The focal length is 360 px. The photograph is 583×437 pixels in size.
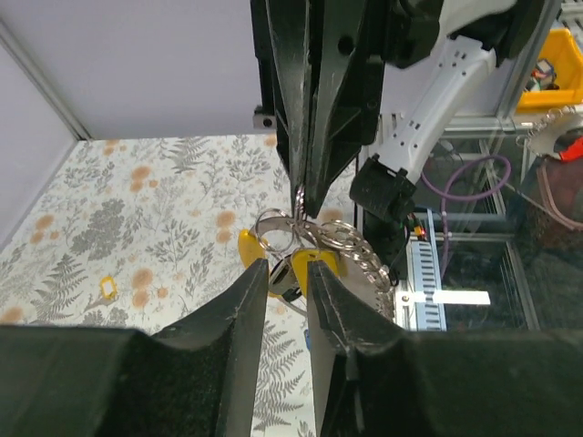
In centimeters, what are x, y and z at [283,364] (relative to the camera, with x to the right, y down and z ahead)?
(-1.4, 20.2, 50.4)

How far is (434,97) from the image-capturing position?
46.6cm

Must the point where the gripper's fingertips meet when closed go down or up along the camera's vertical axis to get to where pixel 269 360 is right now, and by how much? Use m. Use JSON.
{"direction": "down", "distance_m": 0.179}

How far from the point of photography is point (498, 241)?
570 mm

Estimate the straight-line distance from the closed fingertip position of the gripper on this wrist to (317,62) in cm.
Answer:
9.7

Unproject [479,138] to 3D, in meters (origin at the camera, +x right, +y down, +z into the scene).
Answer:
(0.384, -0.175, 0.726)

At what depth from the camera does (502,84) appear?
2.281 feet

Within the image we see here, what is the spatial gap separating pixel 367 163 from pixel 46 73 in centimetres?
78.5

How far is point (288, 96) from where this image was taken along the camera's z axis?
0.537 feet

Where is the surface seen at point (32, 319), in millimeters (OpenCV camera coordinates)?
(-452, 166, 605)

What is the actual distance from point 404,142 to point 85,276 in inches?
23.41

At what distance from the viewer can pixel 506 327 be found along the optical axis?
490 mm

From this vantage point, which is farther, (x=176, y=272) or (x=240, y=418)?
(x=176, y=272)

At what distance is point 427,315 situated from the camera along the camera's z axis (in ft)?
1.69

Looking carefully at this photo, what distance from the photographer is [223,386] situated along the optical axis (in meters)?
0.06

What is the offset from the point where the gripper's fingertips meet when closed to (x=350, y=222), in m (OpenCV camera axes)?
(0.104, -0.020, 0.484)

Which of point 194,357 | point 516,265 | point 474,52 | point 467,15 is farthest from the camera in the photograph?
point 516,265

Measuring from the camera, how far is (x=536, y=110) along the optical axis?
728mm

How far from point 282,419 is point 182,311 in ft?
0.76

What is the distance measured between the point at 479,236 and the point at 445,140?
25.0 centimetres

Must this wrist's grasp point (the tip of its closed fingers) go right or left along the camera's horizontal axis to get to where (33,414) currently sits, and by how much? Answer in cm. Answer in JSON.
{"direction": "left", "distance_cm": 1.8}

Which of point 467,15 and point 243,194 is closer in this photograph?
point 467,15

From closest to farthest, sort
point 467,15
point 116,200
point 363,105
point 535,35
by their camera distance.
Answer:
point 363,105, point 467,15, point 535,35, point 116,200

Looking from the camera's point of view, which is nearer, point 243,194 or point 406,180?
point 406,180

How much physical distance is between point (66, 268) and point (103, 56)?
45.6 centimetres

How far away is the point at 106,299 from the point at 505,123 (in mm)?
845

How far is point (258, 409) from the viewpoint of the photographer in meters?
0.47
